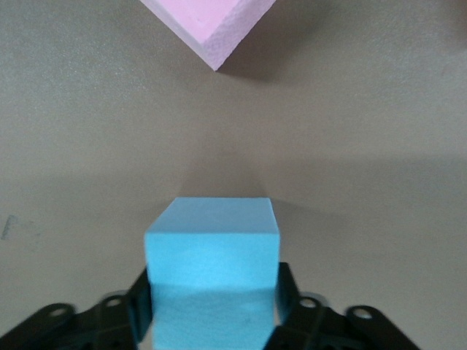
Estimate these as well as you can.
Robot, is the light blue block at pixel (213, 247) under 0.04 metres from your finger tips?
No.
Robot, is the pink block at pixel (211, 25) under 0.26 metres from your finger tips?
Yes.
